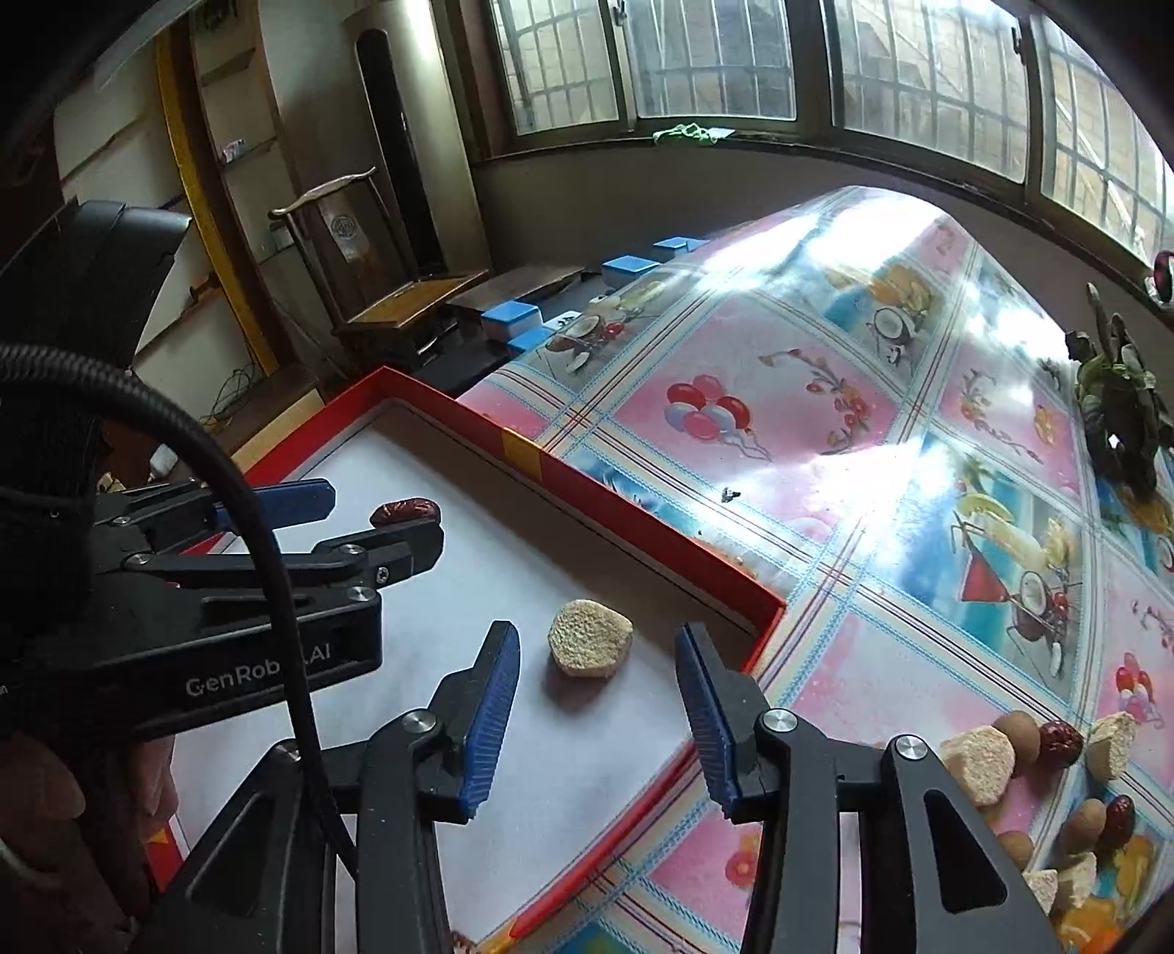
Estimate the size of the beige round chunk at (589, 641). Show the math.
Actual span ≈ 2.7 cm
Opposite edges: (551, 624), (625, 658)
Span in the image = √((625 - 551)² + (658 - 624)²) = 81 px
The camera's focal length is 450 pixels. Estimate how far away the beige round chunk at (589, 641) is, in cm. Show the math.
Depth = focal length · actual span / span in the image = 450 · 2.7 / 81 = 15.0 cm
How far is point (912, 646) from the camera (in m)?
0.139
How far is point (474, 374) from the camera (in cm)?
29.6
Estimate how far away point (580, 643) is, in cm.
14.4
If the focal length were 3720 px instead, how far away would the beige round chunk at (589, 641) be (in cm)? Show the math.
Depth = focal length · actual span / span in the image = 3720 · 2.7 / 81 = 124.0 cm
